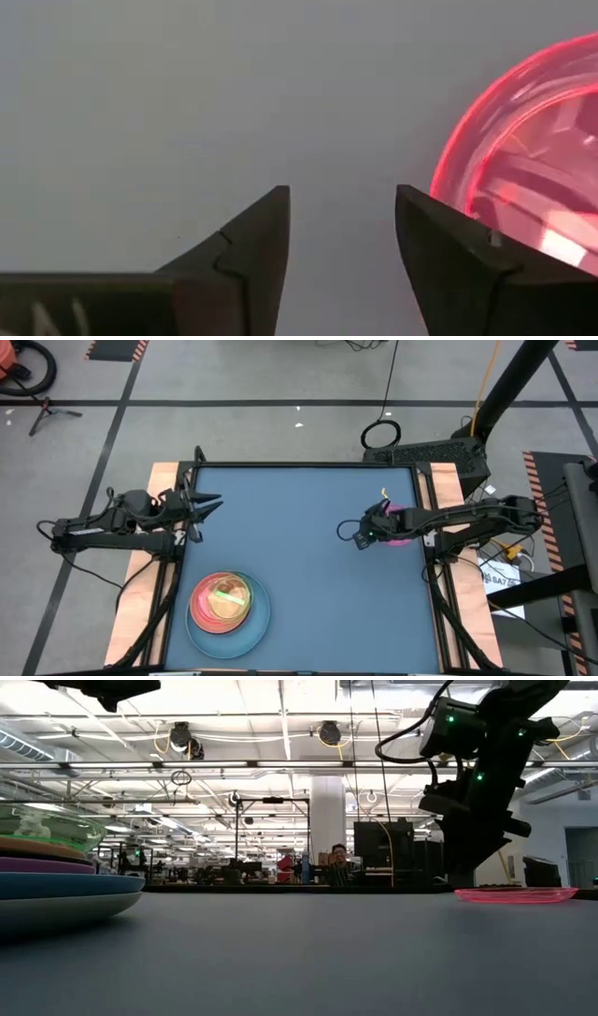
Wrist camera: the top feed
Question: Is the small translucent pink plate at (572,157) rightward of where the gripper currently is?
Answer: yes

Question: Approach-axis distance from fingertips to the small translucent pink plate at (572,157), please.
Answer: 26 mm more.

